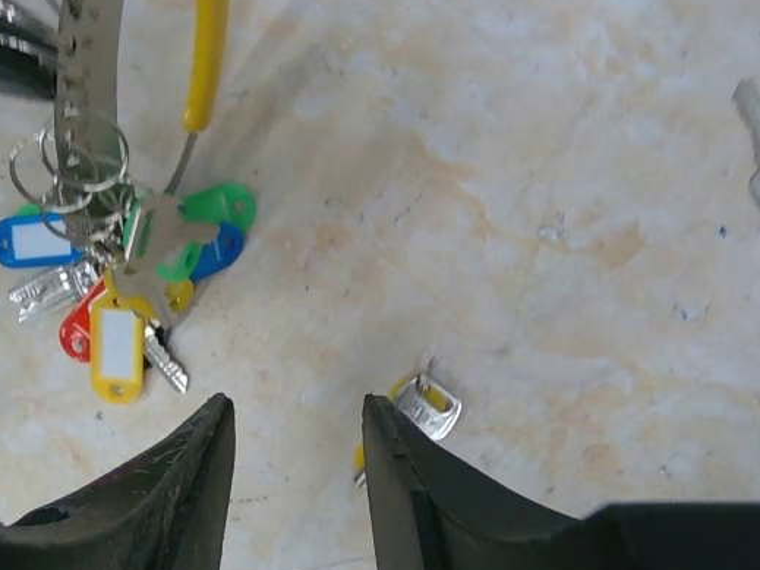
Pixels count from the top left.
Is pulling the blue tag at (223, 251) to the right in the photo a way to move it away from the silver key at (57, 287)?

yes

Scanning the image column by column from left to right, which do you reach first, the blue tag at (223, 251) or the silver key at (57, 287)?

the silver key

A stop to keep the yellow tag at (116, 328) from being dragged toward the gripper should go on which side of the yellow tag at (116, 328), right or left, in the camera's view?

right

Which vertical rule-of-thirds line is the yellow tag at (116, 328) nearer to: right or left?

left

